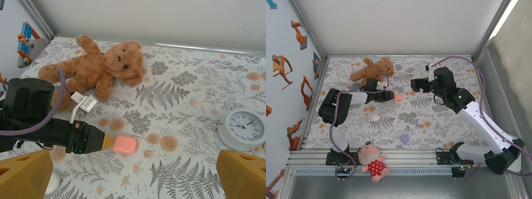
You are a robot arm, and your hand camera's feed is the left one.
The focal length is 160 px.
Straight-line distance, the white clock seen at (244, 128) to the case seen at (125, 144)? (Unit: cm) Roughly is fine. 27 centimeters
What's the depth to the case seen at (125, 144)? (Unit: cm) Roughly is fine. 40 centimeters
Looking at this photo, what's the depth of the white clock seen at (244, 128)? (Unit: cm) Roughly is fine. 34 centimeters
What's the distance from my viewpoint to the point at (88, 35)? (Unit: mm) 766 millimeters
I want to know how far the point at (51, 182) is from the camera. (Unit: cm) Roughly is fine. 38 centimeters
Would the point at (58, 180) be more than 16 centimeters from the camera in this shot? yes
